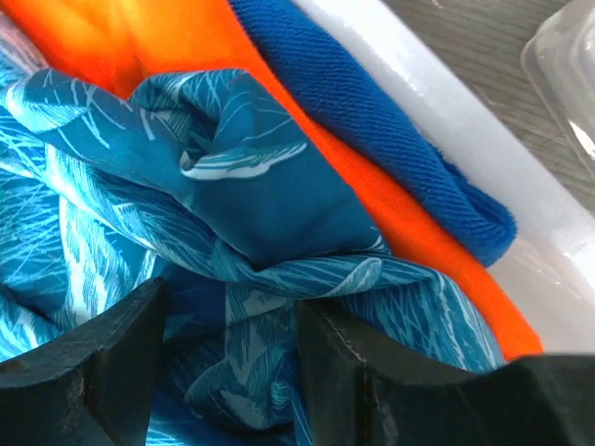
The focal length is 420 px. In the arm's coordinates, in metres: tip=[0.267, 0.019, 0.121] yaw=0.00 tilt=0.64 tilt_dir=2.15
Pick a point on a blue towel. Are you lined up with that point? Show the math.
Blue towel: at (335, 92)
Spot straight below the gripper: (228, 291)
Error right in the picture ≈ 0.032 m
Error up in the picture ≈ 0.066 m
Picture right, in the arm's axes = (cos(yaw), sin(yaw)) = (cos(0.00), sin(0.00)) = (1.000, 0.000)
Picture up, in the arm's axes = (-sin(yaw), cos(yaw)) = (0.000, 1.000)
Move = error right * picture right + error up * picture up = 0.032 * (1.000, 0.000) + 0.066 * (0.000, 1.000) = (0.032, 0.066) m
Target = tip + move = (0.267, 0.019) + (0.032, 0.066) = (0.299, 0.085) m
Distance to move = sqrt(0.032^2 + 0.066^2) = 0.073 m
Lined up (within 0.02 m)? 0.073 >= 0.02, so no
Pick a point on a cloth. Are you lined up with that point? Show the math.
Cloth: at (171, 183)
Spot straight below the gripper: (228, 291)
Error right in the picture ≈ 0.002 m
Error up in the picture ≈ 0.046 m
Picture right, in the arm's axes = (cos(yaw), sin(yaw)) = (cos(0.00), sin(0.00)) = (1.000, 0.000)
Picture up, in the arm's axes = (-sin(yaw), cos(yaw)) = (0.000, 1.000)
Move = error right * picture right + error up * picture up = 0.002 * (1.000, 0.000) + 0.046 * (0.000, 1.000) = (0.002, 0.046) m
Target = tip + move = (0.267, 0.019) + (0.002, 0.046) = (0.269, 0.065) m
Distance to move = sqrt(0.002^2 + 0.046^2) = 0.046 m
Lined up (within 0.02 m)? 0.046 >= 0.02, so no
